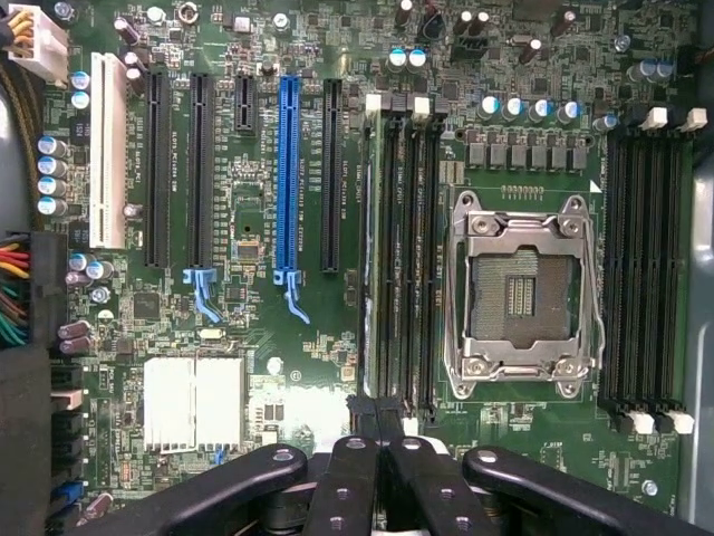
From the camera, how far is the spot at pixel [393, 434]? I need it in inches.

Approximately 4.8 inches

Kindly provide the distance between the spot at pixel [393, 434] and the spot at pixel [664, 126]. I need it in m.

Approximately 0.203 metres

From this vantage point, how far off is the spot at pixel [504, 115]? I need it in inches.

Approximately 8.6 inches

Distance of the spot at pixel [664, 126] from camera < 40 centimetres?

Yes

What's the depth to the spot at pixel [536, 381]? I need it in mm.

Approximately 224 millimetres

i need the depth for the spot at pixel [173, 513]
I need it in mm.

Approximately 77 millimetres

